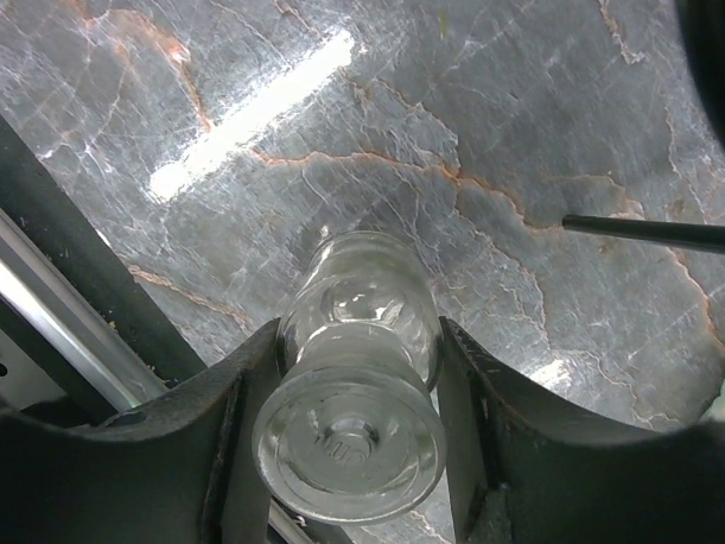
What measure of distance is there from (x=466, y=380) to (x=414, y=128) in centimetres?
9.2

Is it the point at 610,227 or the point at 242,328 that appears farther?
the point at 242,328

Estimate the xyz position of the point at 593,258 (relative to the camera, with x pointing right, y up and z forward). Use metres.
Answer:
(0.085, 0.005, 0.169)

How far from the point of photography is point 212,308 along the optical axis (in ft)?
0.588

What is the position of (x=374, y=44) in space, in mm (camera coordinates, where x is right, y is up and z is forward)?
(4, 72, 146)

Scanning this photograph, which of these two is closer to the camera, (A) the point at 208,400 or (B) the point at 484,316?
(A) the point at 208,400

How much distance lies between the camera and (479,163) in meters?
0.158

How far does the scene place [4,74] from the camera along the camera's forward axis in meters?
0.152

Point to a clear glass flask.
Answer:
(354,398)

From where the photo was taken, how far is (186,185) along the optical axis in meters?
0.163

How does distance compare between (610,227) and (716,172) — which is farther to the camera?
(716,172)

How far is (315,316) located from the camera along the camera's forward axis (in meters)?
0.125

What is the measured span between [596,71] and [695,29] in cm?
3.1

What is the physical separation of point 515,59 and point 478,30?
15 millimetres

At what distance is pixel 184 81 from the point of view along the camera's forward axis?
15.1 cm

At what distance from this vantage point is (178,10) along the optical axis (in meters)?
0.144

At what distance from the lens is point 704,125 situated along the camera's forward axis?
15.2 cm

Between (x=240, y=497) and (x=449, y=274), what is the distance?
11.1 centimetres
